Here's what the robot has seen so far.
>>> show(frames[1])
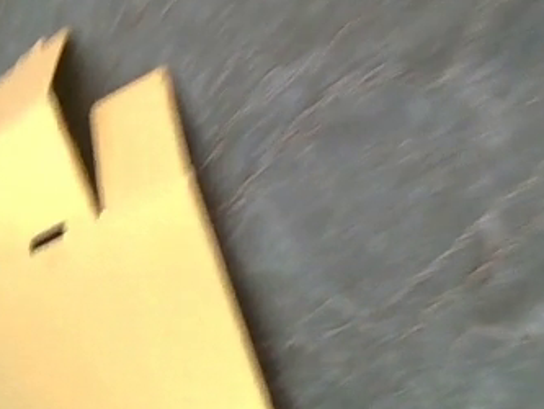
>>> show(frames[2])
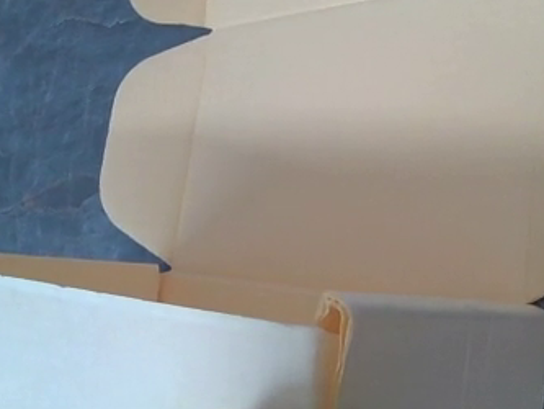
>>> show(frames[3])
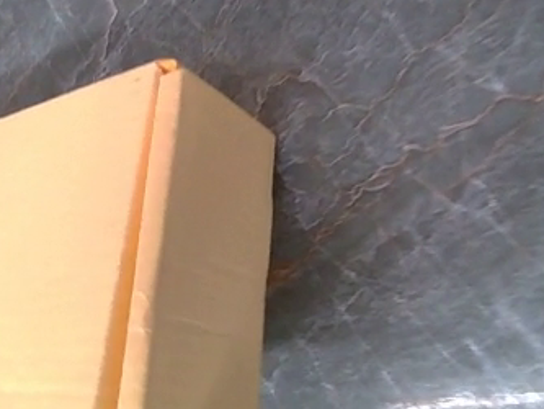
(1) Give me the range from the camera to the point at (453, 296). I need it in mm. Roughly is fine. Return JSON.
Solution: {"answer_mm": 156}
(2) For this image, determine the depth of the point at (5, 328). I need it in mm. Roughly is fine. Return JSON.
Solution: {"answer_mm": 153}
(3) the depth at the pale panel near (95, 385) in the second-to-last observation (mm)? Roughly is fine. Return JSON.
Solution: {"answer_mm": 117}
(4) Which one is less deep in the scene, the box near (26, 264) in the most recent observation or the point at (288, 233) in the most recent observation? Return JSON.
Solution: {"answer": "box near (26, 264) in the most recent observation"}
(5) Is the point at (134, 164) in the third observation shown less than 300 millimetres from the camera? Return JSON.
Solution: {"answer": true}
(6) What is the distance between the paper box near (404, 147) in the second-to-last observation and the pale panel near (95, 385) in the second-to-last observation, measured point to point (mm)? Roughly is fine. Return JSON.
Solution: {"answer_mm": 122}
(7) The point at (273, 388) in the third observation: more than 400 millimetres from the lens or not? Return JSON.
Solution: {"answer": false}
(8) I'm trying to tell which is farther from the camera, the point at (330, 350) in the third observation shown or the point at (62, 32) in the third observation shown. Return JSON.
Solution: {"answer": "point at (62, 32) in the third observation shown"}
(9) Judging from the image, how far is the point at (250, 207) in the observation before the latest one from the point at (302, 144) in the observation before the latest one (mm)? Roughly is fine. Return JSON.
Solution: {"answer_mm": 31}
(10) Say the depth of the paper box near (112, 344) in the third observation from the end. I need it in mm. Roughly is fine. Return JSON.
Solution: {"answer_mm": 241}
